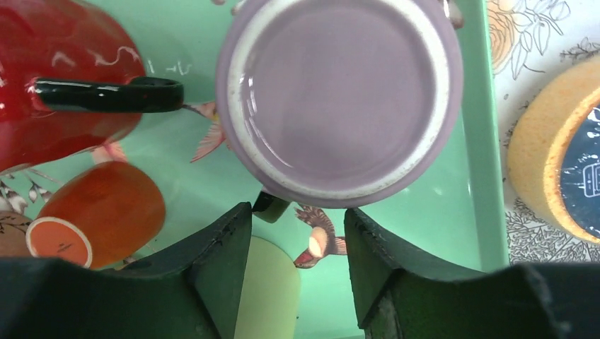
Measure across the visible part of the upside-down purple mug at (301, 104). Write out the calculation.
Real size ≈ 7.9 cm
Endpoints: (216, 104), (460, 104)
Size in pixels = 460 - 216 = 244 px
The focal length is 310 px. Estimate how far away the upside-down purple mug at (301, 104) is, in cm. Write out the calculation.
Distance from the camera = focal length × real size / size in pixels = 310 × 7.9 / 244 = 10.0 cm
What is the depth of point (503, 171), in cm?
19.0
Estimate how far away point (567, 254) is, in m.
0.205
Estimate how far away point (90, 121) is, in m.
0.147
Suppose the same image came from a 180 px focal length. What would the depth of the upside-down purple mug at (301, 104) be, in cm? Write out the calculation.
Distance from the camera = focal length × real size / size in pixels = 180 × 7.9 / 244 = 5.8 cm
